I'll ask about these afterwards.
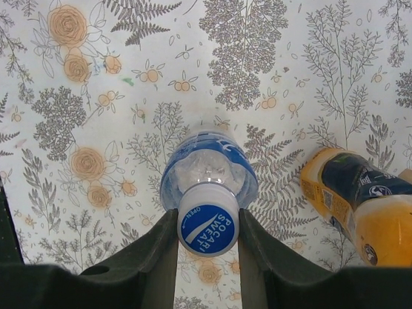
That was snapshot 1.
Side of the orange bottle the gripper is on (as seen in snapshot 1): left
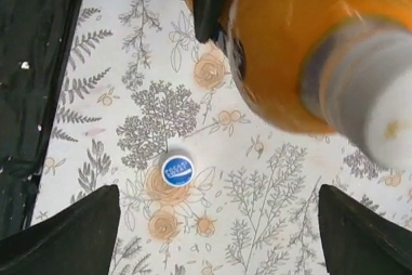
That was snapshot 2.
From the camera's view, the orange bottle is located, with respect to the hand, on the right.
